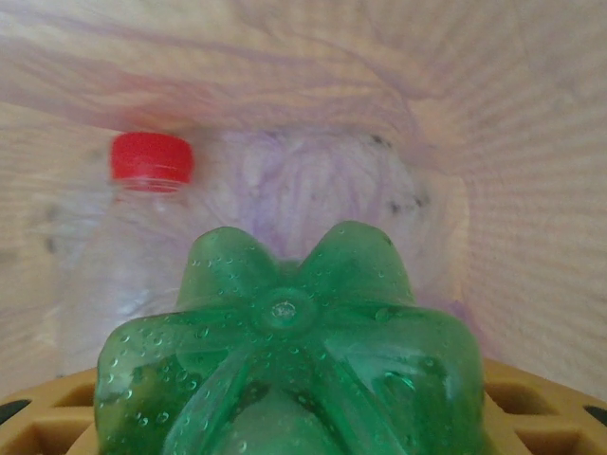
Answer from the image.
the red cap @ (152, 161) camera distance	13.9 cm.
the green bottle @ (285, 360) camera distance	5.7 cm.
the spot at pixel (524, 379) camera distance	7.0 cm.
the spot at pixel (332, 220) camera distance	17.8 cm.
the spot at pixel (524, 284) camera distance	11.5 cm.
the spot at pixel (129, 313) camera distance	18.3 cm.
